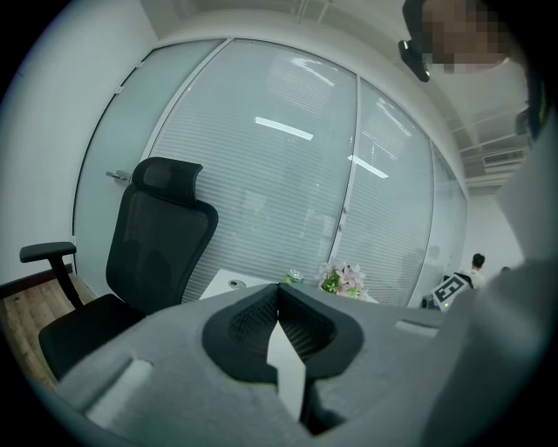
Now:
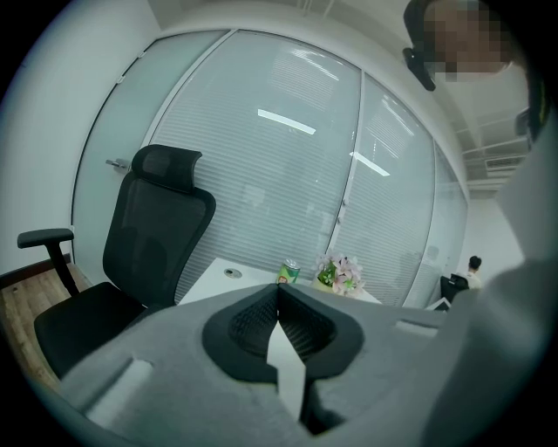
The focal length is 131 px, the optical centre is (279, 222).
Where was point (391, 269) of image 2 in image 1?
[394, 271]
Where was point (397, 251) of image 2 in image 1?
[399, 252]
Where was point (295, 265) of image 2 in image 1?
[298, 276]
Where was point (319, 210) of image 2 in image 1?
[320, 214]
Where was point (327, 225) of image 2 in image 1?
[328, 228]
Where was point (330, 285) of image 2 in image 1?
[333, 293]
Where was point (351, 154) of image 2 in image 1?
[350, 158]
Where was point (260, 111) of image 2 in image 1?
[258, 118]
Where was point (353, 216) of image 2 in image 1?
[354, 222]
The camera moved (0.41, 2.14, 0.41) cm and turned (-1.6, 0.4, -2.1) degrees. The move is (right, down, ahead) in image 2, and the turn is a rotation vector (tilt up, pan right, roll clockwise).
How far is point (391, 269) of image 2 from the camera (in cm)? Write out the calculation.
Same point in image 1: (394, 271)
Lens distortion: too large to triangulate
Estimated depth ≈ 76.4 cm
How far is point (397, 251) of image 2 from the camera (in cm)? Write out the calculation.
Same point in image 1: (399, 252)
Lens distortion: too large to triangulate
Estimated depth ≈ 75.7 cm
